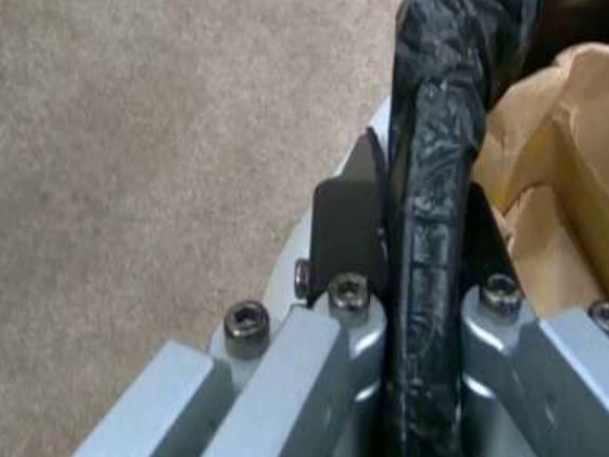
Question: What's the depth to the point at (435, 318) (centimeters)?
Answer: About 8.7 centimeters.

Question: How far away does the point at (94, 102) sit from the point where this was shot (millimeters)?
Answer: Around 432 millimeters.

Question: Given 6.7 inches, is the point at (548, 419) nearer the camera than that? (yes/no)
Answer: yes

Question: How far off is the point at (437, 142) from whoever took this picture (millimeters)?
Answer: Close to 93 millimeters.

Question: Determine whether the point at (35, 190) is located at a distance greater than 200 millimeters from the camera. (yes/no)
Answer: yes

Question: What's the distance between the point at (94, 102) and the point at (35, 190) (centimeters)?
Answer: Around 7.1 centimeters, point to point.

